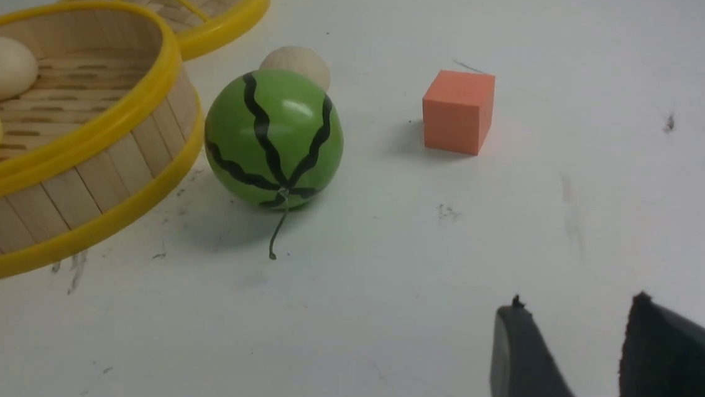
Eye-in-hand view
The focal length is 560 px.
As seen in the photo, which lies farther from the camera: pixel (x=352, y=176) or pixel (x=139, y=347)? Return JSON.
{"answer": "pixel (x=352, y=176)"}
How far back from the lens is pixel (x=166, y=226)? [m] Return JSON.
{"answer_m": 0.330}
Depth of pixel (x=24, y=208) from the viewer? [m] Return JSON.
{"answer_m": 0.298}
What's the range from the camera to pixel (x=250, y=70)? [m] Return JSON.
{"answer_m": 0.449}
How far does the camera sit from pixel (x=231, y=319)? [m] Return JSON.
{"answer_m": 0.271}
